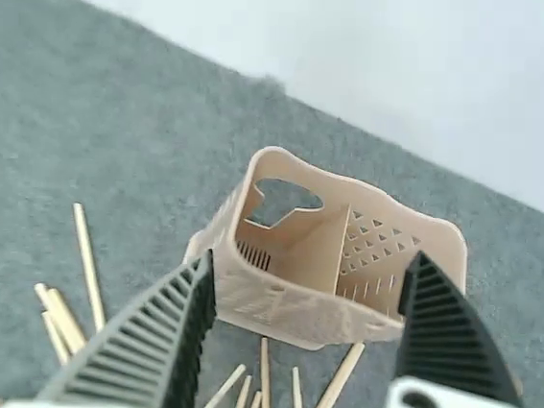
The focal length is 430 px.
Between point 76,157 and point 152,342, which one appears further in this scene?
point 76,157

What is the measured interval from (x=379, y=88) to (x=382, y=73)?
0.021m

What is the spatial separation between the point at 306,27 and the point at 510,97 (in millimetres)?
211

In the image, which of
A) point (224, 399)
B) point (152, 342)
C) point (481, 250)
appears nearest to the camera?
point (152, 342)

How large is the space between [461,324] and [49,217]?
328mm

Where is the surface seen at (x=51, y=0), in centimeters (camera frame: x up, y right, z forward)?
(19.2, -20.8, 41.0)

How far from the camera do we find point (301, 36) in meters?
0.440

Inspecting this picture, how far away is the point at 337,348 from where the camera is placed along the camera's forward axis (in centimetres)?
38.2

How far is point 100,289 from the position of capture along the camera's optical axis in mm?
337

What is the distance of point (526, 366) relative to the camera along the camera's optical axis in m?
0.437

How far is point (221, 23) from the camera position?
447 mm

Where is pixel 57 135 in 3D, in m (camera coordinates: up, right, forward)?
(0.058, -0.183, 0.368)

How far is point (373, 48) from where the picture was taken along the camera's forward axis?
430 mm

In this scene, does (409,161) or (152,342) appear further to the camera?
(409,161)

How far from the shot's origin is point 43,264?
1.072ft

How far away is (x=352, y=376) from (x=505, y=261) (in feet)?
0.736

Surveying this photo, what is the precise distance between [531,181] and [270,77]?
1.082 ft

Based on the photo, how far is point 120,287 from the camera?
343 millimetres

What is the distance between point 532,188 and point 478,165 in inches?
2.86

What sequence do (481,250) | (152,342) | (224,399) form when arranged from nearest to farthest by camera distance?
(152,342), (224,399), (481,250)

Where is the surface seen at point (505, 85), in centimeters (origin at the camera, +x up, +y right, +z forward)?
(11.3, 22.3, 42.2)

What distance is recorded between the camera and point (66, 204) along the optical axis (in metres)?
0.350

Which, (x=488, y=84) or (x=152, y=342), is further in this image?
(x=488, y=84)
